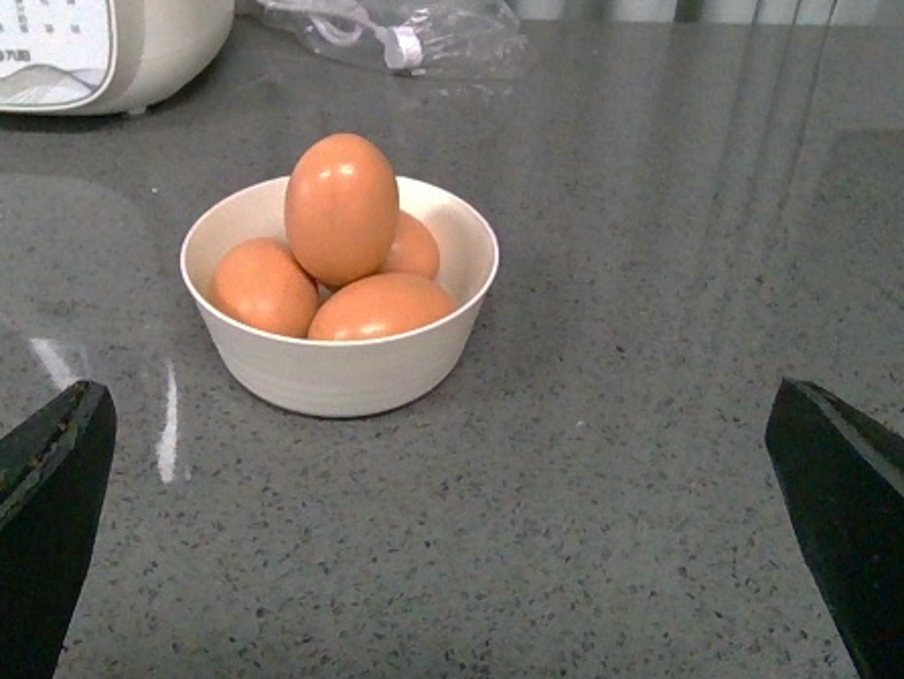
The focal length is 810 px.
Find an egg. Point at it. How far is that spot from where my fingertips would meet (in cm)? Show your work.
Where the fingertips would meet: at (423, 404), depth ≈ 10.0 cm
Egg: at (343, 191), depth ≈ 28.7 cm
Ahead = object depth − fingertip depth = 28.7 − 10.0 = 18.7 cm
Right of the fingertips ≈ -1.4 cm
Down from the fingertips ≈ -3.4 cm
Distance = √(ahead² + right² + down²) = √(18.7² + (-1.4)² + (-3.4)²) = 19.1 cm
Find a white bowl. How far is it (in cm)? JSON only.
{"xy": [339, 380], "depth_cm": 27.2}
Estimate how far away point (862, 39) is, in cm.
67.8
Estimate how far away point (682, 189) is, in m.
0.447
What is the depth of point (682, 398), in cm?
30.3
